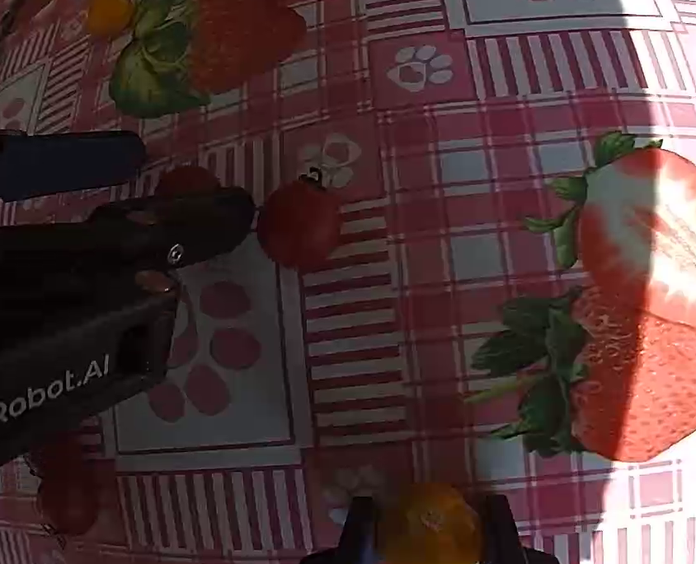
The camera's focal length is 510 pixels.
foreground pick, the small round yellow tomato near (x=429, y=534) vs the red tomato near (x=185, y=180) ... the small round yellow tomato
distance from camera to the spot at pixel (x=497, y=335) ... 121 mm
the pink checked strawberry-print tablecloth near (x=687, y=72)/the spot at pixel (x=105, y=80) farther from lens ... the spot at pixel (x=105, y=80)
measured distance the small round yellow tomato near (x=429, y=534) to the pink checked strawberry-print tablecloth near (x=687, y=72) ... 151 mm
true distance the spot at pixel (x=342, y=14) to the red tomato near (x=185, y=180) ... 74 mm
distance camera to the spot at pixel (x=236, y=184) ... 152 mm
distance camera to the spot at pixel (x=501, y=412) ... 117 mm
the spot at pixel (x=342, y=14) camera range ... 156 mm
